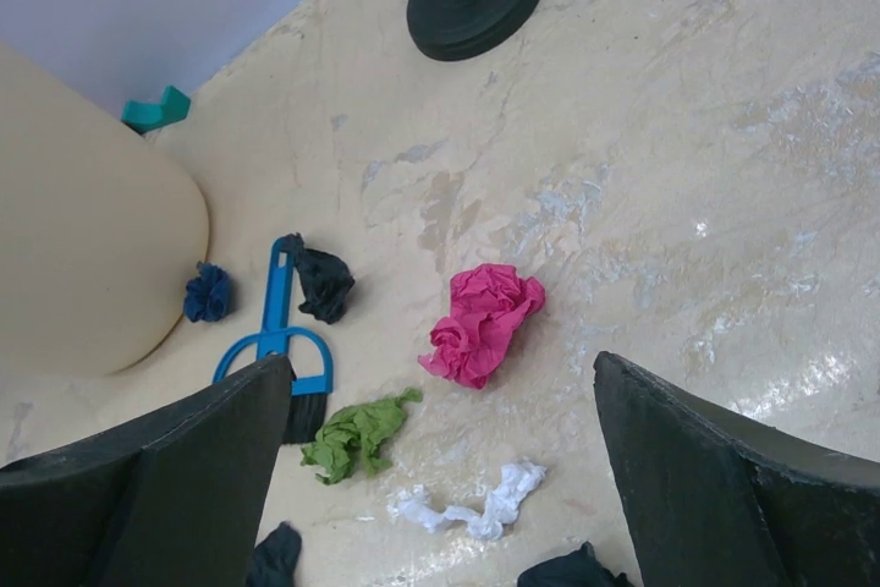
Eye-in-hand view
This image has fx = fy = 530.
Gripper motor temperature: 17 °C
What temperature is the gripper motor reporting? 17 °C
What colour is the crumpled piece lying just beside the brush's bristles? That crumpled piece is green.
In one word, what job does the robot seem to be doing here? Cleaning
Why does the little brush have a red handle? The brush's handle is actually blue, not red.
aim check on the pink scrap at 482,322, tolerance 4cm No.
